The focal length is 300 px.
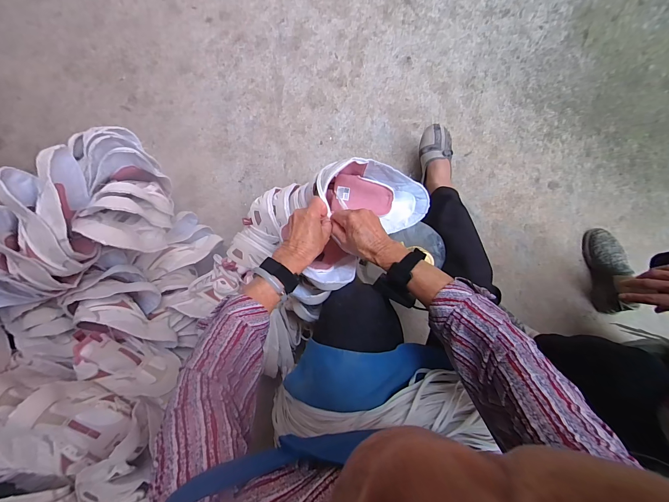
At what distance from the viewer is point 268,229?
0.666 m

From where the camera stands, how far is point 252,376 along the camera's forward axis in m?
0.393

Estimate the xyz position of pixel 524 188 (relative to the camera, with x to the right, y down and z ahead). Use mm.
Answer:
(568, -187, 890)

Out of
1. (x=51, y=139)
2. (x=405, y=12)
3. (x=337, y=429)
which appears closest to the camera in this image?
(x=337, y=429)

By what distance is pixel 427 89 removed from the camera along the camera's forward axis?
0.876 metres

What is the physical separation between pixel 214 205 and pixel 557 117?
3.468 feet

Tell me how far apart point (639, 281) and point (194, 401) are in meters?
0.736

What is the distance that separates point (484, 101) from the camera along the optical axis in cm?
89.0

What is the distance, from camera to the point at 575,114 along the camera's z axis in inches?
35.75

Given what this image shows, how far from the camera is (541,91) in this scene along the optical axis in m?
0.906

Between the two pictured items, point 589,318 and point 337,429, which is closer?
point 337,429

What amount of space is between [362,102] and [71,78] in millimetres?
788

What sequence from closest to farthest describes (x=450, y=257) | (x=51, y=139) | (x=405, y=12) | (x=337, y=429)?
(x=337, y=429)
(x=450, y=257)
(x=51, y=139)
(x=405, y=12)

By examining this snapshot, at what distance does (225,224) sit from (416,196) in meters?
0.515

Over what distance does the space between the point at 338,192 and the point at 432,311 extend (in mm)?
307

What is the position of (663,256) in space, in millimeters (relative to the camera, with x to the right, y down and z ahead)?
(771, 12, 696)

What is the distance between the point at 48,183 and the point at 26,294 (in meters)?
0.264

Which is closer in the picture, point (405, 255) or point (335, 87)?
point (405, 255)

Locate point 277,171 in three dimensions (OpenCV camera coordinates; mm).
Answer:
(-161, -224, 836)

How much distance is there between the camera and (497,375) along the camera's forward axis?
340 millimetres

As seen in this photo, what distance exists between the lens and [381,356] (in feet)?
1.589

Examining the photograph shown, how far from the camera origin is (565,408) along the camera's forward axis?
0.278 metres

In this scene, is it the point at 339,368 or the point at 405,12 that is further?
the point at 405,12
